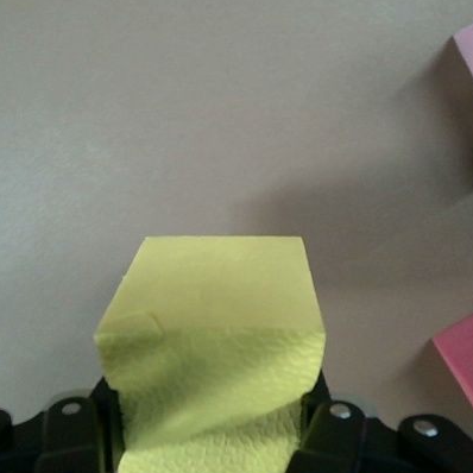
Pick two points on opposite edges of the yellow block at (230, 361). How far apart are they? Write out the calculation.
Real size ≈ 5.7 cm
Edges: (101, 363), (321, 361)
Apparent size = sqrt((321 - 101)^2 + (363 - 361)^2) = 220 px
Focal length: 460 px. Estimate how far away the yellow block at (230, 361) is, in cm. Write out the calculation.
Distance from the camera = focal length * real size / apparent size = 460 * 5.7 / 220 = 11.9 cm
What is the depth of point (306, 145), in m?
0.234
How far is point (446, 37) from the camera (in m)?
0.221
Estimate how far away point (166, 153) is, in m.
0.238
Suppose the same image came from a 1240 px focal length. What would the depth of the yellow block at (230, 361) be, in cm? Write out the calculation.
Distance from the camera = focal length * real size / apparent size = 1240 * 5.7 / 220 = 32.1 cm
